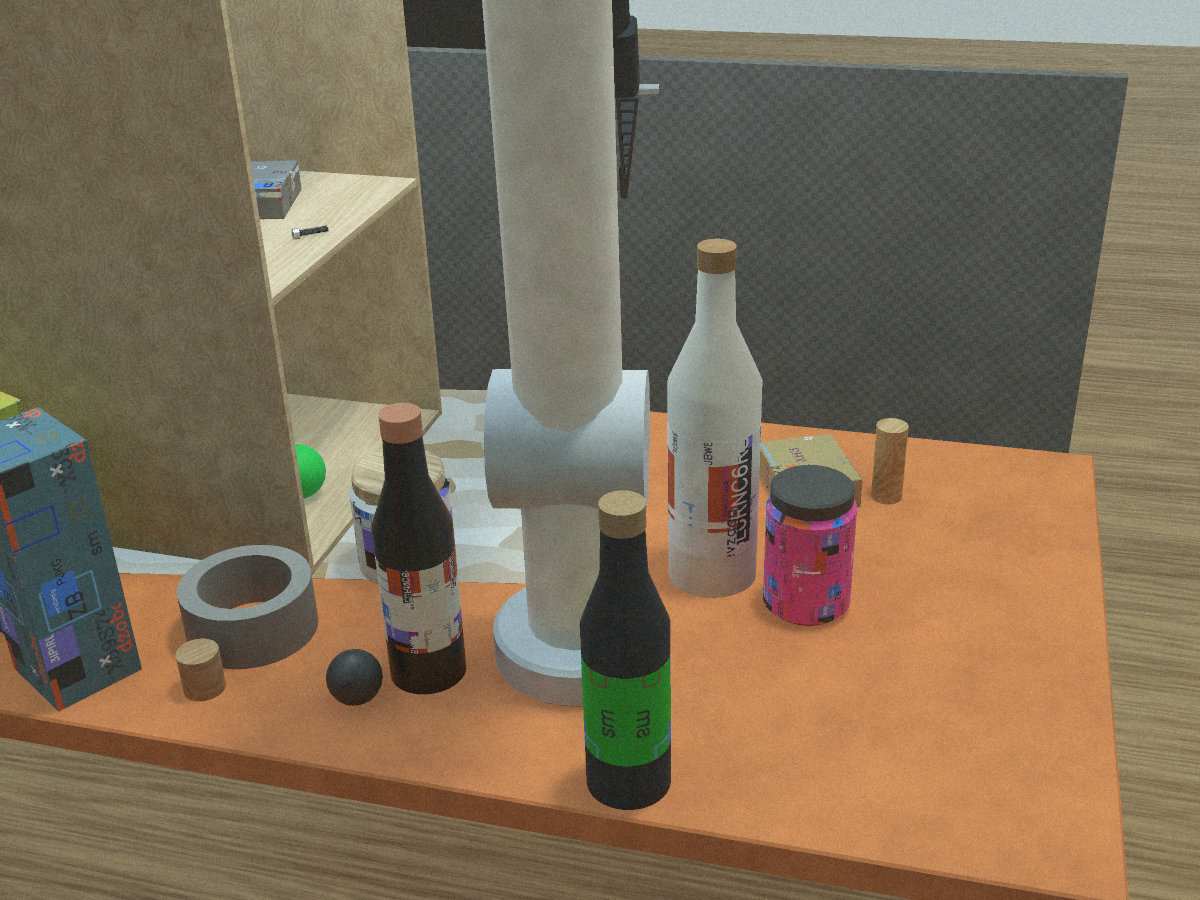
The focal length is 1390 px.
Checking: how far is the jar near <809, 544> from my camera right now?
[A] 1.90m
[B] 0.36m
[C] 0.62m
[D] 1.09m
D
Is the bottle near <714, 441> further away from the camera than pixel <660, 499>?
[A] No
[B] Yes
A
depth from camera for the bolt near <308, 231>
[A] 0.81m
[B] 1.21m
B
Farther one, pixel <315, 297> or pixel <699, 410>?
[A] pixel <699, 410>
[B] pixel <315, 297>
B
depth of pixel <895, 545>
[A] 1.23m
[B] 0.64m
[C] 0.34m
[D] 0.18m
A
What's the distance to pixel <323, 403> from the camera position?
[A] 0.50m
[B] 2.56m
[C] 1.49m
[D] 0.87m
C
